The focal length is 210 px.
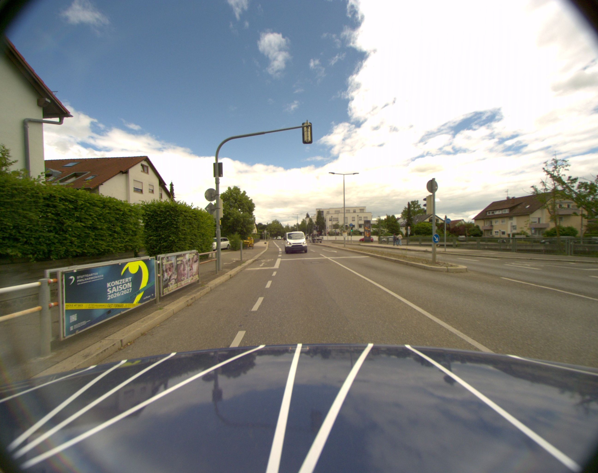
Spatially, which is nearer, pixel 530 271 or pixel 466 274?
pixel 466 274

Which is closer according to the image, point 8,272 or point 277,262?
point 8,272

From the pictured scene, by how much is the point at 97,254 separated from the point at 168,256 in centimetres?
369

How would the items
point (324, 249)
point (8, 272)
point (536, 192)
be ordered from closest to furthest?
point (8, 272)
point (536, 192)
point (324, 249)

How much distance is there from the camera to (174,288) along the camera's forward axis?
5419 millimetres

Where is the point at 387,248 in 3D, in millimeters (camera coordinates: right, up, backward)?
(10819, -1144, -26100)

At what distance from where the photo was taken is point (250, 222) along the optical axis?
2967 centimetres

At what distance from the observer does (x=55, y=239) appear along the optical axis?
473 cm

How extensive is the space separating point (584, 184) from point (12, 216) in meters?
27.0

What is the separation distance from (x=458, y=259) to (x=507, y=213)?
5566 centimetres

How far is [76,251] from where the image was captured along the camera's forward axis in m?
5.17

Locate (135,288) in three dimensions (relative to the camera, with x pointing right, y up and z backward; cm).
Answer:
(-320, -95, -408)

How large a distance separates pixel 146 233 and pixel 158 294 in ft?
18.8

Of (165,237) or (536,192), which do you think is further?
(536,192)

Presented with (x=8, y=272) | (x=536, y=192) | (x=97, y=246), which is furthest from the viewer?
(x=536, y=192)

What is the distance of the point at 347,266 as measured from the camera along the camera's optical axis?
36.2ft

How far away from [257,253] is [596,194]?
2431 cm

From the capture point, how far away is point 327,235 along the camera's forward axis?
78.1 m

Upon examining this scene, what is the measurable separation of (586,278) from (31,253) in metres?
16.5

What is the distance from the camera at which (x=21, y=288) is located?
4.43m

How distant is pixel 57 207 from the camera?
15.6 ft

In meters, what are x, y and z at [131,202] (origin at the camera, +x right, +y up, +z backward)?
(-19.26, 4.14, -23.99)

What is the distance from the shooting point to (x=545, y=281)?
23.5 feet
